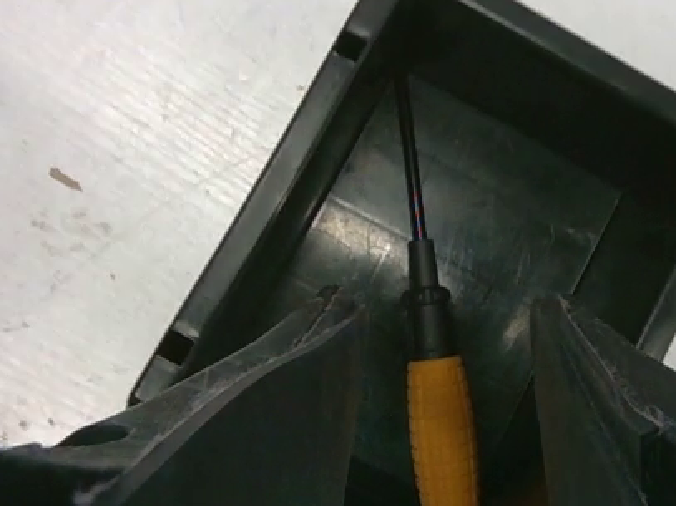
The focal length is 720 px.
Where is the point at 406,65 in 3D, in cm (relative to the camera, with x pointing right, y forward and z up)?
(2.5, 25.4, 6.7)

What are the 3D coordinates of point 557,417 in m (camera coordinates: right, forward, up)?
(0.038, 0.122, -0.029)

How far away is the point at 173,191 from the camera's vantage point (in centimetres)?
26.7

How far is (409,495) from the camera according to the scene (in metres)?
0.26

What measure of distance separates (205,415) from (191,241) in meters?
0.19

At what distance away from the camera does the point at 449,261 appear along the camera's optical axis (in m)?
0.26

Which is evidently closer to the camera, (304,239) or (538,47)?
(538,47)

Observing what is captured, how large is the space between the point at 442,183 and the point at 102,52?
0.13 m

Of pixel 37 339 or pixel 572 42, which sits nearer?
pixel 572 42

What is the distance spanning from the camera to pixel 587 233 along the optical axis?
0.852 feet

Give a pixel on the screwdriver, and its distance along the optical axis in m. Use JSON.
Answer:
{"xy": [440, 433], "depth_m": 0.238}

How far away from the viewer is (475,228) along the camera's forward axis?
261mm

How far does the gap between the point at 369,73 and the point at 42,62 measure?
0.426 feet

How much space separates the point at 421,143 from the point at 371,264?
48mm

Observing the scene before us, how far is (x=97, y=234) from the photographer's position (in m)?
0.27

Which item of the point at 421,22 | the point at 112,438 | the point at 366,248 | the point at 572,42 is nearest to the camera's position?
the point at 112,438

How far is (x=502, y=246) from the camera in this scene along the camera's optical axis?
0.26 meters

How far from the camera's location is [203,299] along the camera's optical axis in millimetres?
188

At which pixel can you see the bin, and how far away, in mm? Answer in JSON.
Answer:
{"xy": [590, 77], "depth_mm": 192}
